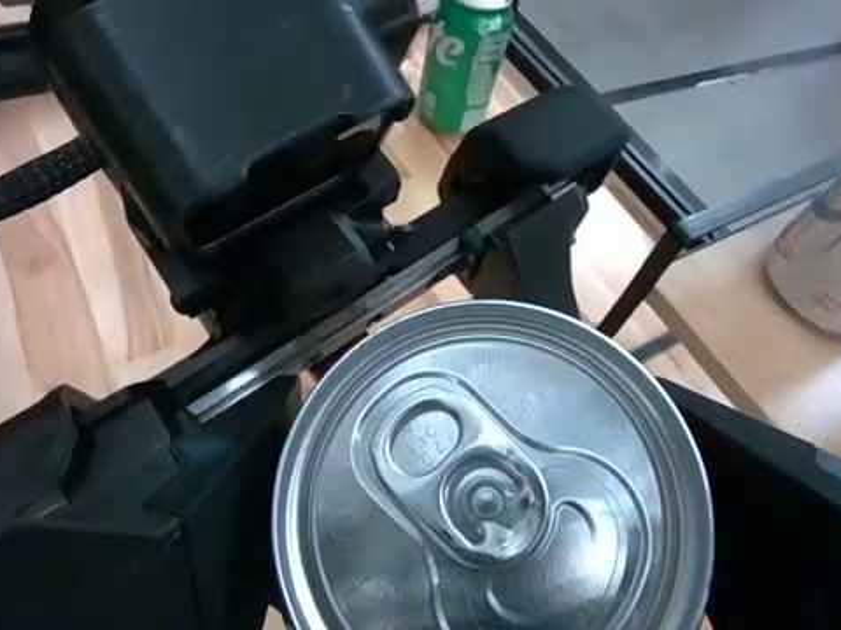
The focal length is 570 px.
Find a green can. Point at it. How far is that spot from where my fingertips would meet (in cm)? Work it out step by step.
Where the fingertips would meet: pixel (488, 406), depth ≈ 10.9 cm
Green can: pixel (473, 25), depth ≈ 43.2 cm
Forward = object depth − fingertip depth = 43.2 − 10.9 = 32.3 cm
Right of the fingertips ≈ 2.0 cm
Down from the fingertips ≈ -23.5 cm
Straight-line distance = √(forward² + right² + down²) = √(32.3² + 2.0² + (-23.5)²) = 40.0 cm
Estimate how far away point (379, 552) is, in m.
0.073
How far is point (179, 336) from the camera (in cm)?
37.3
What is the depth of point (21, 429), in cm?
10.8
